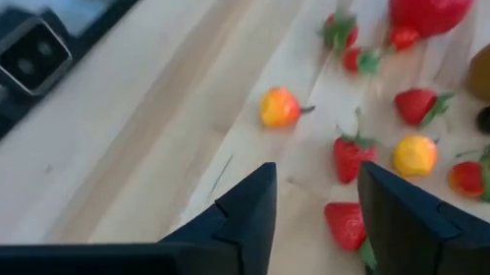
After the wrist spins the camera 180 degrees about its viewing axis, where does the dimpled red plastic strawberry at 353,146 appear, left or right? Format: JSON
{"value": "left"}

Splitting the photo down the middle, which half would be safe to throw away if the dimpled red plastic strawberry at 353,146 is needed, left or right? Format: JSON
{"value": "left"}

